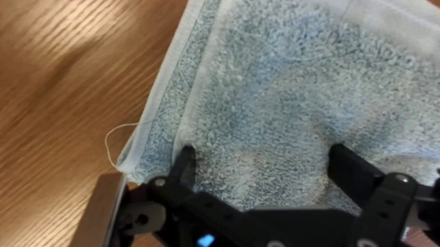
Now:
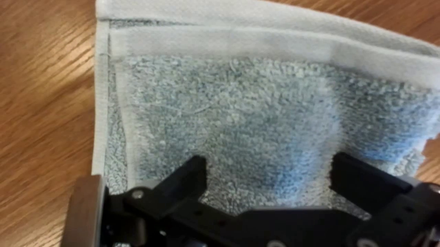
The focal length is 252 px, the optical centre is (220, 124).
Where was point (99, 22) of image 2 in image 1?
out of view
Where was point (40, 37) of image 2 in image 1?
out of view
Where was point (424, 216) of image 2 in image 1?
on the gripper
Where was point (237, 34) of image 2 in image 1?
out of view
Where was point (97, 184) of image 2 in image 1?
on the gripper
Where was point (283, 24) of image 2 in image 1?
out of view
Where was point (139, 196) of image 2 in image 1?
on the gripper
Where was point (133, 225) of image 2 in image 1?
on the gripper
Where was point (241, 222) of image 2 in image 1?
on the gripper
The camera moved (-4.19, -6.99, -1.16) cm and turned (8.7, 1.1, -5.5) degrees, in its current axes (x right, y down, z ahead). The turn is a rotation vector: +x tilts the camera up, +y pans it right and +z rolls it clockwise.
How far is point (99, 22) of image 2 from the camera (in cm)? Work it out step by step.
Match in image 1: out of view, so can't triangulate
Depth ≈ 13.2 cm
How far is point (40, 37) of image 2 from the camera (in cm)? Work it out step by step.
Match in image 1: out of view, so can't triangulate
Depth ≈ 13.6 cm
